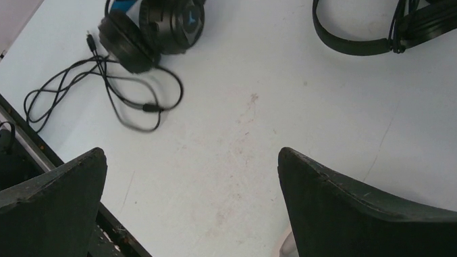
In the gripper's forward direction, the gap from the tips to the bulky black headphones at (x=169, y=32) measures 239 millimeters.
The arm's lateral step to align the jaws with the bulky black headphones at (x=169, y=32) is 29 millimeters left.
